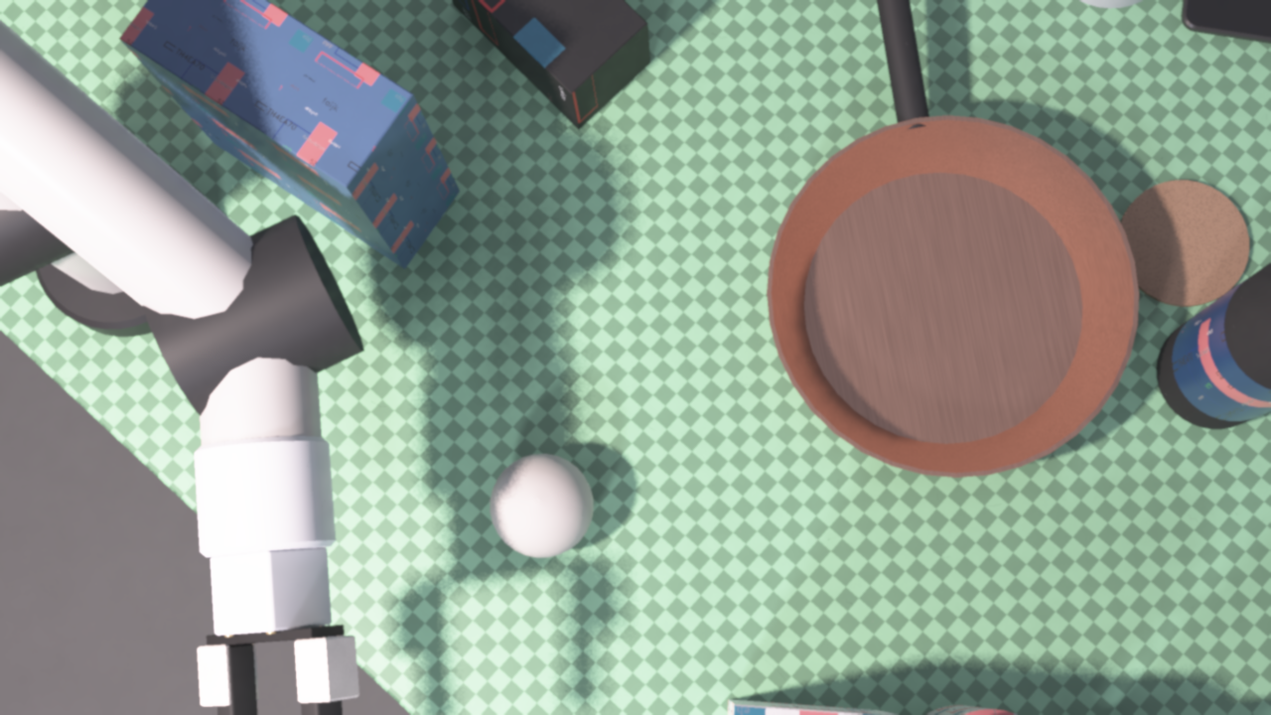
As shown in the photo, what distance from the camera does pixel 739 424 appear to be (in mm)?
1157

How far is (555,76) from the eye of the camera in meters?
1.123

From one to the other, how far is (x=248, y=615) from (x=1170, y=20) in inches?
28.99

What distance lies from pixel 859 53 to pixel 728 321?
0.210 meters

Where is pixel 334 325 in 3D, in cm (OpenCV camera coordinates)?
(-16.4, -1.8, 94.1)

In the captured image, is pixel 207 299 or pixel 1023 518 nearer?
pixel 207 299

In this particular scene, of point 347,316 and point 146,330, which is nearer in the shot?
point 347,316

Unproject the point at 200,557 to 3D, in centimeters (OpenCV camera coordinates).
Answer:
(-52.1, 24.0, 207.4)

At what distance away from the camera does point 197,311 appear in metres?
0.929

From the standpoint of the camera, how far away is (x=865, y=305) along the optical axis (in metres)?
1.165

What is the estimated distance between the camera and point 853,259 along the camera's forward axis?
117.0 cm

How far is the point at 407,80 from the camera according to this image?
1.207 m

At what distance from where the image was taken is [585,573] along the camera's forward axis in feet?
3.750

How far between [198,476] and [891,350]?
0.467 m

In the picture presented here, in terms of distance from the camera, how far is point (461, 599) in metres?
1.142

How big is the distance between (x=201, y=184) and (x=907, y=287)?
49.0 centimetres

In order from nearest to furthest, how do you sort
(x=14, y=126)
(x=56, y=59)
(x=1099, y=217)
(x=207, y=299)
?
(x=14, y=126) < (x=207, y=299) < (x=1099, y=217) < (x=56, y=59)

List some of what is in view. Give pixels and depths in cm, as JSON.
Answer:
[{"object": "box", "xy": [301, 115], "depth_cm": 98.9}, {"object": "coaster", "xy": [1186, 242], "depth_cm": 116.5}]
